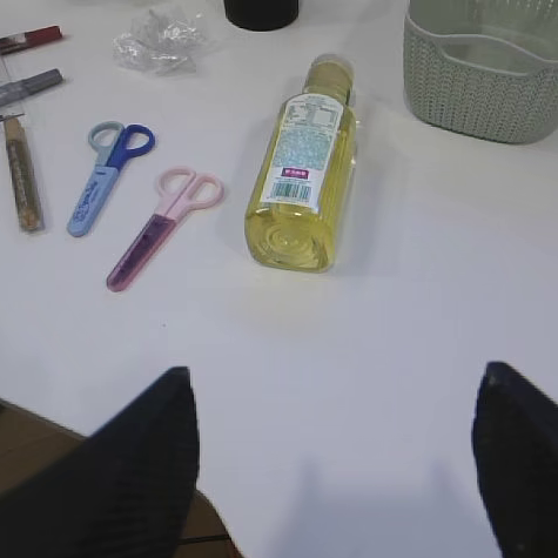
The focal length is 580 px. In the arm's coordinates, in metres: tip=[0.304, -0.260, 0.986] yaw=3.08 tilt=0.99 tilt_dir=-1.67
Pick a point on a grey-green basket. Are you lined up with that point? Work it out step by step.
Grey-green basket: pixel (502, 53)
Going straight down, the gripper lands at: (303, 533)
Offset right in the picture ≈ 0.141 m
Offset up in the picture ≈ 0.313 m
Picture right, in the arm's axes = (cos(yaw), sin(yaw)) = (cos(3.08), sin(3.08)) = (-0.998, 0.062)
Picture up, in the arm's axes = (-sin(yaw), cos(yaw)) = (-0.062, -0.998)
Move = offset right * picture right + offset up * picture up = 0.141 * (-0.998, 0.062) + 0.313 * (-0.062, -0.998) = (-0.160, -0.304) m
Goal = tip + move = (0.304, -0.260) + (-0.160, -0.304) = (0.144, -0.564) m
Distance to move = sqrt((-0.160)^2 + (-0.304)^2) = 0.344 m
Lined up (within 0.02 m)? 0.344 >= 0.02, so no
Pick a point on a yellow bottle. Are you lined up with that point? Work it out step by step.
Yellow bottle: pixel (300, 165)
Going straight down, the gripper lands at: (303, 533)
Offset right in the picture ≈ -0.007 m
Offset up in the picture ≈ 0.223 m
Picture right, in the arm's axes = (cos(yaw), sin(yaw)) = (cos(3.08), sin(3.08)) = (-0.998, 0.062)
Picture up, in the arm's axes = (-sin(yaw), cos(yaw)) = (-0.062, -0.998)
Move = offset right * picture right + offset up * picture up = -0.007 * (-0.998, 0.062) + 0.223 * (-0.062, -0.998) = (-0.007, -0.223) m
Goal = tip + move = (0.304, -0.260) + (-0.007, -0.223) = (0.297, -0.483) m
Distance to move = sqrt((-0.007)^2 + (-0.223)^2) = 0.223 m
Lined up (within 0.02 m)? 0.223 >= 0.02, so no
